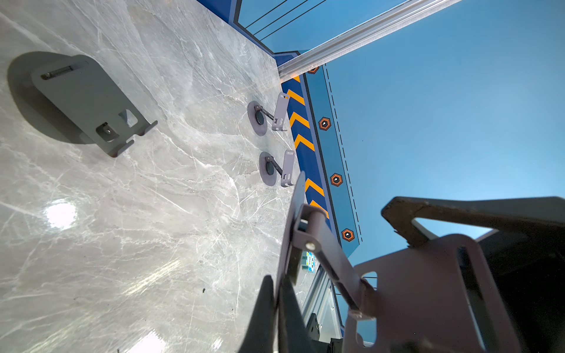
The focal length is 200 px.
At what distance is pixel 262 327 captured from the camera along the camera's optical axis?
0.064 meters

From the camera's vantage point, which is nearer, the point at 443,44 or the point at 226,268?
the point at 226,268

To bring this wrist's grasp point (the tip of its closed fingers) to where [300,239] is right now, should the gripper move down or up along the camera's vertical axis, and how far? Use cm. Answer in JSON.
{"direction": "up", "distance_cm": 2.0}

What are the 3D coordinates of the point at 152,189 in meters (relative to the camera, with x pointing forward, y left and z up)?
(0.240, 0.149, -0.018)

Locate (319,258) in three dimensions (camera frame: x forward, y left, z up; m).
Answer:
(0.098, -0.021, -0.039)

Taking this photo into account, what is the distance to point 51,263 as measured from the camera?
16.0 centimetres

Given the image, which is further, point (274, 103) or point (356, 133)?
point (356, 133)

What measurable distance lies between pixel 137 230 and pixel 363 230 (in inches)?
26.58

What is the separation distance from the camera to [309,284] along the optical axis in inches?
22.94

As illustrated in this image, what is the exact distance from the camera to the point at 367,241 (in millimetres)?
694

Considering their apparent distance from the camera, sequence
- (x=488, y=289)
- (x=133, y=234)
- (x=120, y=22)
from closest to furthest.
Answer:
(x=488, y=289) < (x=133, y=234) < (x=120, y=22)

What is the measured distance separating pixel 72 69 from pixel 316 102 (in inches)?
24.94

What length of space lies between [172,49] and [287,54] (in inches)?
18.63

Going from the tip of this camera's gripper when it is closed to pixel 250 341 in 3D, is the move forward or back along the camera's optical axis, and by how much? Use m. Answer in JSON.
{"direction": "back", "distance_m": 0.036}

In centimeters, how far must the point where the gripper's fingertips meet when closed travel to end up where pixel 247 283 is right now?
29.5

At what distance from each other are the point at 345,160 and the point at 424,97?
0.273 m

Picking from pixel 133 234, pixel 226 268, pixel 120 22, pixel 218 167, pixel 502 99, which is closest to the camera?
pixel 133 234

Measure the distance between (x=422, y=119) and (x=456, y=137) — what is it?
0.096 meters

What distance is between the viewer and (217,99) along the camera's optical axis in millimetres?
369

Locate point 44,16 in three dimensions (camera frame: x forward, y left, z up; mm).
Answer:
(183, 214, 136)

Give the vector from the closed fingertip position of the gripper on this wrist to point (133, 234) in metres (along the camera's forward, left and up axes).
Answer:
(0.119, 0.154, -0.011)

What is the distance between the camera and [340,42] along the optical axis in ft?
2.048

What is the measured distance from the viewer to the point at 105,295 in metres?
0.185

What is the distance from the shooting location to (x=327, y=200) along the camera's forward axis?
733mm

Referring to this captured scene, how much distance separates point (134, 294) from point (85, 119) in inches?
6.58

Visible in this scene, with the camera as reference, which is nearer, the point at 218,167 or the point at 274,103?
the point at 218,167

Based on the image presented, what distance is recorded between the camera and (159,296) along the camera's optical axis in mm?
225
